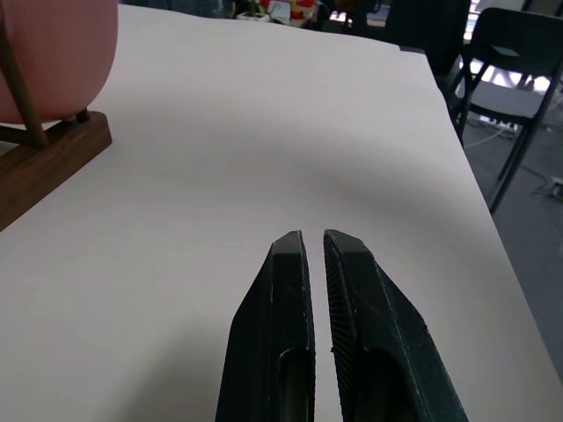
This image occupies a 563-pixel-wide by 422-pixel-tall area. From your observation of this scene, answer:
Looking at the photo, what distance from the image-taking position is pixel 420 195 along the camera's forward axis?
9.13 inches

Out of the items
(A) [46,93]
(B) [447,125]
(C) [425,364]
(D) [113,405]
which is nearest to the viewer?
(C) [425,364]

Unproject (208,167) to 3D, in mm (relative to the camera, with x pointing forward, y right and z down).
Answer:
(231, -49, -30)

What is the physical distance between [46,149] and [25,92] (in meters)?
0.032

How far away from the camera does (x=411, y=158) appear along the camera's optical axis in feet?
0.879

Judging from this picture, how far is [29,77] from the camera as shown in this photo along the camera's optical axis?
172 millimetres

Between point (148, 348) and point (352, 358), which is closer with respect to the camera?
point (352, 358)

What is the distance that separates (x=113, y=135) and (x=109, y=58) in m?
0.064

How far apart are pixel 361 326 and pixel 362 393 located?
1.3 centimetres

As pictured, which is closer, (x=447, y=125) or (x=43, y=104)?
(x=43, y=104)

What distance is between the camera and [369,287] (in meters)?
0.069

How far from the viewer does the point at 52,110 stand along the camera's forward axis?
0.194 metres

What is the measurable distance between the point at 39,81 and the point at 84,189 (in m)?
0.061

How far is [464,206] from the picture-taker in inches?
8.98

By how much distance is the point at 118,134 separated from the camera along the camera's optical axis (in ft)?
0.842

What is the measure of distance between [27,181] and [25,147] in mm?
25

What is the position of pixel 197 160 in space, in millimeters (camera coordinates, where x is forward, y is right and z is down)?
(237, -57, -36)

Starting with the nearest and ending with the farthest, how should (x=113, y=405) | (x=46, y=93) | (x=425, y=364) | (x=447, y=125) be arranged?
(x=425, y=364) < (x=113, y=405) < (x=46, y=93) < (x=447, y=125)

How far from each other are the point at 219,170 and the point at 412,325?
18.5 cm

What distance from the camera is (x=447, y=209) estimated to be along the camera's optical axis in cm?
22.4

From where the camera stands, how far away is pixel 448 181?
0.249m

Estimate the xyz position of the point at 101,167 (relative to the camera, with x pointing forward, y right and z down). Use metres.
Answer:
(0.223, -0.116, -0.030)
